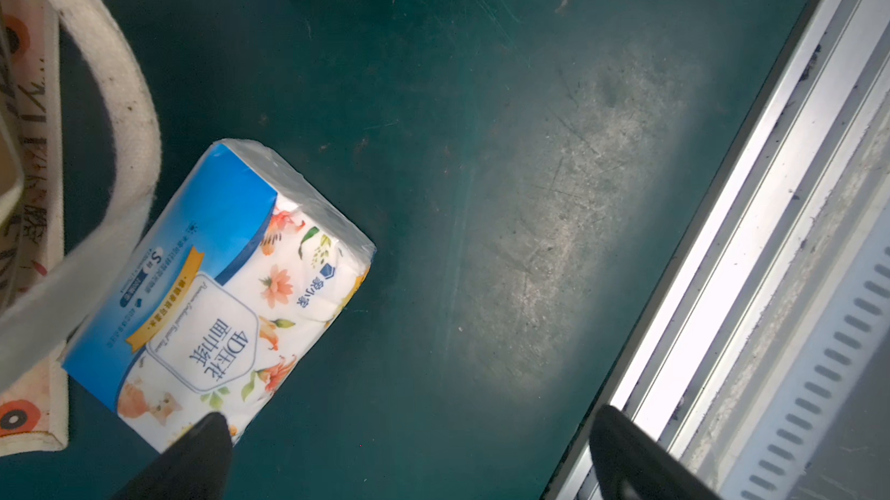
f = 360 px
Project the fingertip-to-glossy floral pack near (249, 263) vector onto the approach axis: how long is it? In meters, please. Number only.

0.063

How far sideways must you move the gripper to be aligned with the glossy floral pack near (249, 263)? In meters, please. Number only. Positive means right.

-0.067

